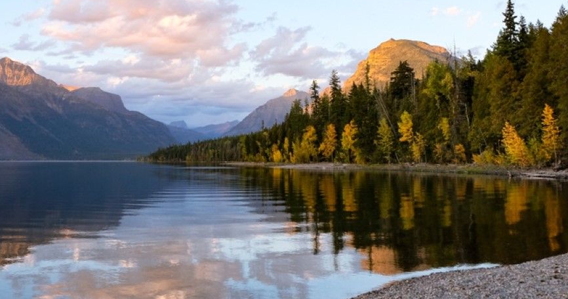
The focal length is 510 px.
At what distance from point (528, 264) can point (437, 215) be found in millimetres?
19724

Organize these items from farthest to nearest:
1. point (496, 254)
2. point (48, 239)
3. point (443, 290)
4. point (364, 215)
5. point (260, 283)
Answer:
point (364, 215) → point (48, 239) → point (496, 254) → point (260, 283) → point (443, 290)

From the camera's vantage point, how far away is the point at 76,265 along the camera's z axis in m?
23.7

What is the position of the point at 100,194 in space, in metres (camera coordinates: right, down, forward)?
(-26.15, 6.42, 71.44)

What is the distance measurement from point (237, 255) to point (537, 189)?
154 feet

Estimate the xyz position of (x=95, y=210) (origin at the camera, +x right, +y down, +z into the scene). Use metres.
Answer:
(-18.55, 6.03, 49.19)

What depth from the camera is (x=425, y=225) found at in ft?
115

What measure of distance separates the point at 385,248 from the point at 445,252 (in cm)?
307

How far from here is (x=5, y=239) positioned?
1229 inches

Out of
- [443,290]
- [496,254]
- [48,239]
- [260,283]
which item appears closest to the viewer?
[443,290]

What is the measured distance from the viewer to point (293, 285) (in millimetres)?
19901

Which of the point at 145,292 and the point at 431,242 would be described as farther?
the point at 431,242

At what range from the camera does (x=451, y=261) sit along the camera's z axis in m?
23.8

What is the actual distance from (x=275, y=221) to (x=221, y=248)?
12.1m

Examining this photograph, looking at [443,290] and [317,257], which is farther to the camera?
[317,257]

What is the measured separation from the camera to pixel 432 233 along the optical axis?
32.1m

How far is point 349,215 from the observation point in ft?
138

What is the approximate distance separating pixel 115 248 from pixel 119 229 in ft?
26.4

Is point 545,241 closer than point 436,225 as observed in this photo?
Yes

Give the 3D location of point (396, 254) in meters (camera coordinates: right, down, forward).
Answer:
(5.56, 5.22, 25.80)

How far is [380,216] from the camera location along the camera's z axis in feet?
134

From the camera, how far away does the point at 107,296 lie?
18.2m

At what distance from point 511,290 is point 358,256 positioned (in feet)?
33.1
